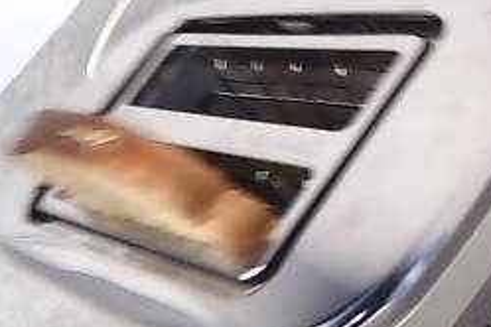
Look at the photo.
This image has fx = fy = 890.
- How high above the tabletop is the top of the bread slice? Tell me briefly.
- It reaches 21.6cm.
